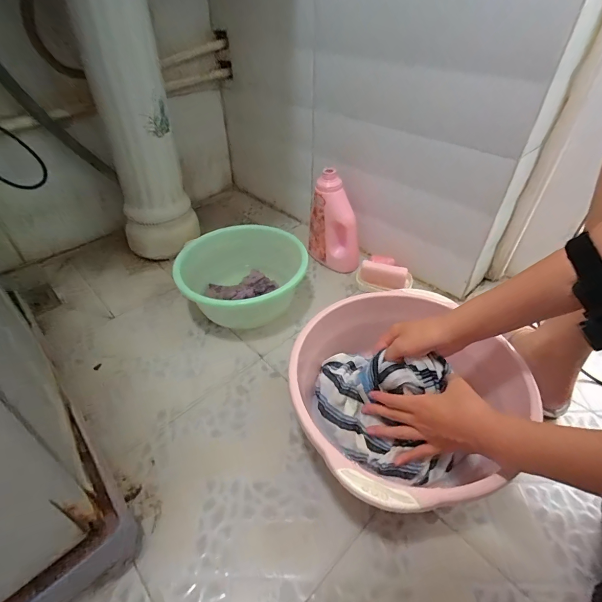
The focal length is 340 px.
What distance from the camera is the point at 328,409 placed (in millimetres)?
507

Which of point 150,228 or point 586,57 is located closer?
point 586,57

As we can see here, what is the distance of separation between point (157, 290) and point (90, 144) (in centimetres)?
45.4

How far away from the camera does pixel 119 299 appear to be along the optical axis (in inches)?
31.69

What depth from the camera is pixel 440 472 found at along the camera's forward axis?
449 millimetres

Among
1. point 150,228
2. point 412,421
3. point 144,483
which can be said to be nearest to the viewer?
point 412,421

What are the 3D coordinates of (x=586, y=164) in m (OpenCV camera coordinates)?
(0.493, -0.235, 0.593)

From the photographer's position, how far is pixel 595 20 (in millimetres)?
481

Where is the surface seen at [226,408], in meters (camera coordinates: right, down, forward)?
(-0.122, 0.176, 0.562)

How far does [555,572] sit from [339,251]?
631mm

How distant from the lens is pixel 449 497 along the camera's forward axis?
0.333m

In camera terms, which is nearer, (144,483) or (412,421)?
(412,421)

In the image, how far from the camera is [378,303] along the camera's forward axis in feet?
1.867

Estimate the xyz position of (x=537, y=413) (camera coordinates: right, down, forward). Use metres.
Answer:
(0.281, 0.134, 0.407)

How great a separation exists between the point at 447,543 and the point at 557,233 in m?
0.597

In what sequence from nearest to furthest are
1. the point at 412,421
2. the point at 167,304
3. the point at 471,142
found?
the point at 412,421 < the point at 471,142 < the point at 167,304

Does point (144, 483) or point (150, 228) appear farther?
point (150, 228)

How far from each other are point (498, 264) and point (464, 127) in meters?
0.308

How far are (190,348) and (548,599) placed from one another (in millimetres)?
610

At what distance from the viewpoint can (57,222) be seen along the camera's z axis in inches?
40.61

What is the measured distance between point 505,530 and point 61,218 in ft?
4.127

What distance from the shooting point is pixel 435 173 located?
76.5 cm

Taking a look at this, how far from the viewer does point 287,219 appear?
3.563 ft
